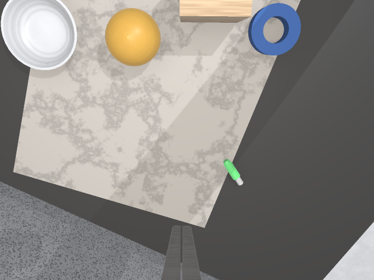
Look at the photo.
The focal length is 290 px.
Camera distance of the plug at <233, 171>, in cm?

I'd estimate 42.9 centimeters.

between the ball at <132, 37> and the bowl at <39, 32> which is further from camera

My answer is the bowl.

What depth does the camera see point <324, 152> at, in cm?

43.4 centimeters from the camera.

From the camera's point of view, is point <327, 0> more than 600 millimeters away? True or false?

False.

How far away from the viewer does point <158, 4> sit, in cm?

Looks like 36.8 centimeters.

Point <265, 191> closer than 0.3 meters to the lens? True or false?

False.

